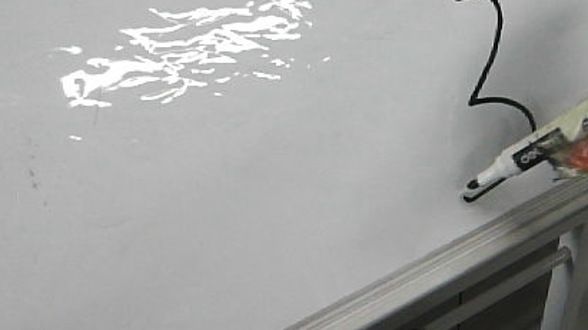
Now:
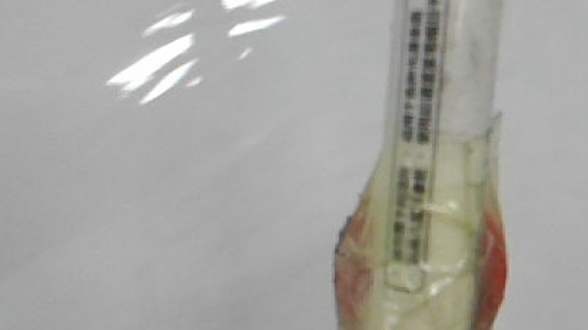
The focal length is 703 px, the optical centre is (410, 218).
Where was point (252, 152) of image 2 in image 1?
[195, 31]
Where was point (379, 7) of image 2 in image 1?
out of view
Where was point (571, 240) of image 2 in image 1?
[404, 160]
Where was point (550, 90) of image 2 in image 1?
[406, 53]
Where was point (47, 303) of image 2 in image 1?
[38, 86]
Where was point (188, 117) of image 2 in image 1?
out of view
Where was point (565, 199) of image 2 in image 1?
[405, 130]
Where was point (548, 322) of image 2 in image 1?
[378, 212]
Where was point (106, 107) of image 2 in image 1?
out of view
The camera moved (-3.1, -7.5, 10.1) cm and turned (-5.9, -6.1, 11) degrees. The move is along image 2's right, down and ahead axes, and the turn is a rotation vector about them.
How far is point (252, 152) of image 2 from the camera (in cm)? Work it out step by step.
Same point in image 1: (195, 31)
Lens distortion: small
Without the rotation = (195, 31) rotated by (5.9, 6.1, -11) degrees = (231, -4)
Parallax in y = -4 - 152 = -156 px
Pixels from centre = -4 - 218 = -222 px
Depth = (focal length × move down - pixels from centre × move ahead) / parallax = (703 × (-7.5) - (-222) × 10.1) / (-156) = (-5272.5 - (-2242.2)) / (-156) = -3030.3 / (-156) = 19.4 cm
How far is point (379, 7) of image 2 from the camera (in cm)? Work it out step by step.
Same point in image 1: out of view, so can't triangulate
Estimated depth ≈ 20.7 cm
